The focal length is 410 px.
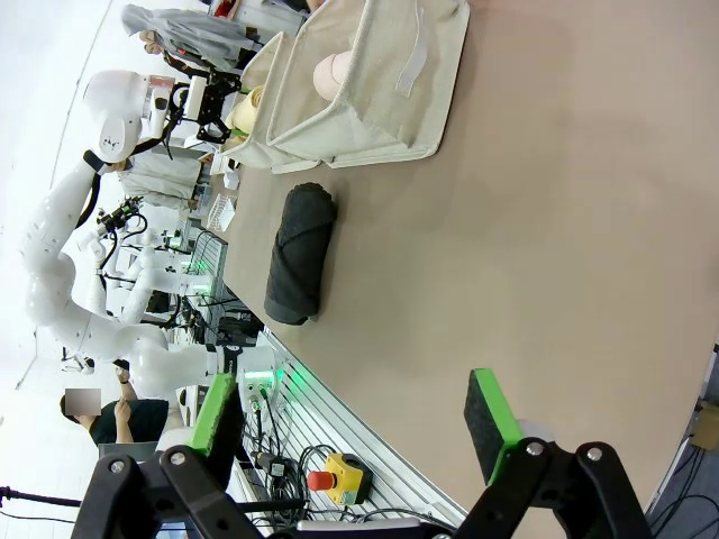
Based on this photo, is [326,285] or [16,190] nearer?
[326,285]

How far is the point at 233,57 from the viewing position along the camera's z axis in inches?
89.43

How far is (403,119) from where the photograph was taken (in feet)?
1.341

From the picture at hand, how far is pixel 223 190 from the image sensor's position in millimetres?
2318

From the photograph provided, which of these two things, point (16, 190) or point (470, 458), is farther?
point (16, 190)

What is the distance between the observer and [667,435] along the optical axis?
0.638 feet

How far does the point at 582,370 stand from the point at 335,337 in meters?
0.358

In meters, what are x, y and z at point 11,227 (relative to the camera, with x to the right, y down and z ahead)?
(-3.893, -0.558, 3.309)

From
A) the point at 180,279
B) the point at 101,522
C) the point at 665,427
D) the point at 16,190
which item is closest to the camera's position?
the point at 101,522

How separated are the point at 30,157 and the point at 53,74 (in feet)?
3.450

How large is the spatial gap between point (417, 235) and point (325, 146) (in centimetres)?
17.0

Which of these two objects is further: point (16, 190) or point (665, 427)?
point (16, 190)

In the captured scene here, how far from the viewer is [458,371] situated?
0.364 meters

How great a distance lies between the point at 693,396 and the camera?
0.185 metres

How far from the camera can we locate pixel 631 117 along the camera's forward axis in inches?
9.54

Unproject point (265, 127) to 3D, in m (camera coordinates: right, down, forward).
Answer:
(-0.154, -0.243, 0.618)

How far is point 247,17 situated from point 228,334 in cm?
316.2

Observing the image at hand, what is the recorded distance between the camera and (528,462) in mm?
88

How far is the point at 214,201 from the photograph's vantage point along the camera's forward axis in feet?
8.457

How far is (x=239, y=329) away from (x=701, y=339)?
2502mm

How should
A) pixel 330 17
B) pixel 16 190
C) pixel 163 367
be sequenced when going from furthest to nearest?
pixel 16 190, pixel 163 367, pixel 330 17

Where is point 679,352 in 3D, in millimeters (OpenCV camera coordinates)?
(203, 48, 200)

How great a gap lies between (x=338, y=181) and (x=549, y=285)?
0.411 metres
